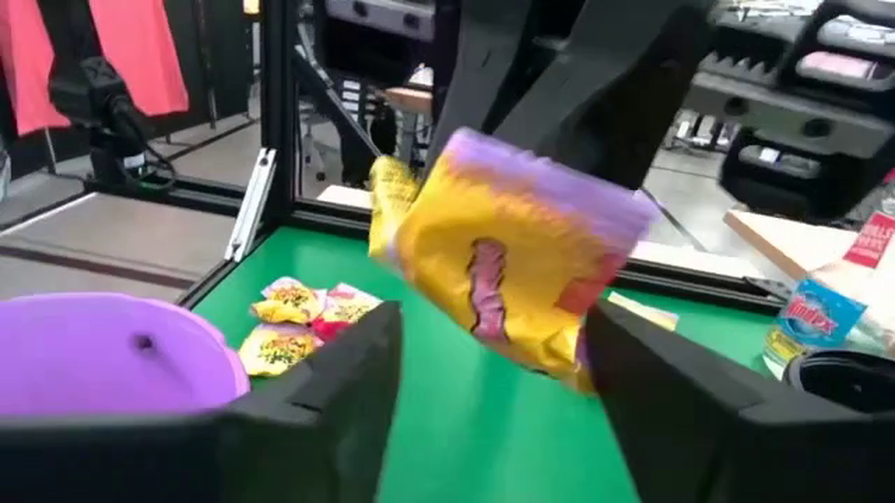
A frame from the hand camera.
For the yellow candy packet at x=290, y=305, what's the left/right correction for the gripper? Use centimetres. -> 16.2 cm left
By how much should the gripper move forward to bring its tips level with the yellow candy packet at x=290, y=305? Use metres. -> 0.295 m
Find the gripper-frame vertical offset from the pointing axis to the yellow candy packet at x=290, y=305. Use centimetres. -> 14.8 cm down
